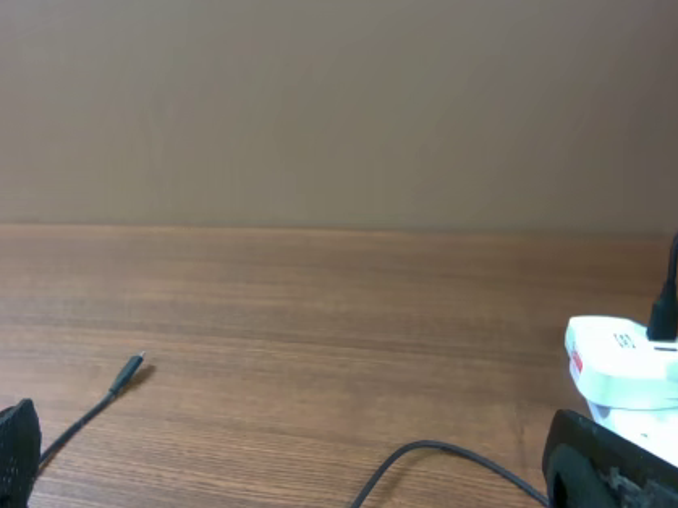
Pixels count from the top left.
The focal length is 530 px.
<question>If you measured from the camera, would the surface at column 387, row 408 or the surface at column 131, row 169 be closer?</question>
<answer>surface at column 387, row 408</answer>
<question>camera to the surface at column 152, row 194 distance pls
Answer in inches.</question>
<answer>25.6</answer>
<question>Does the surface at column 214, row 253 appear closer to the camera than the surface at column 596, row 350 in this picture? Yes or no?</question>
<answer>No</answer>
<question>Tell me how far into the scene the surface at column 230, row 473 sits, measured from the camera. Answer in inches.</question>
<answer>12.4</answer>
